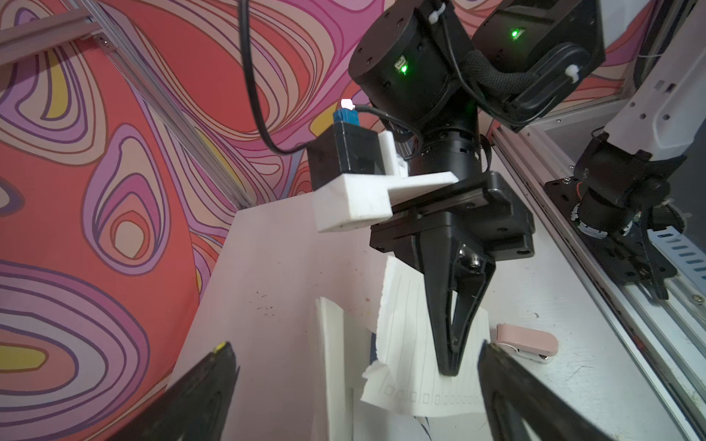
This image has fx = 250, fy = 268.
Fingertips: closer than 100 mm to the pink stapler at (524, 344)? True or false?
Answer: false
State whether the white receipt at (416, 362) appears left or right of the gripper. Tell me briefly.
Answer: The white receipt at (416, 362) lies to the gripper's right.
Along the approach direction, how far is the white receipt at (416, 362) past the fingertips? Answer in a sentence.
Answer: The forward offset of the white receipt at (416, 362) from the gripper's fingertips along the gripper's pointing direction is 2 cm.
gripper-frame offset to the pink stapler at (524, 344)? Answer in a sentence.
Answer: It's 21 cm to the right, 19 cm down and 15 cm forward.
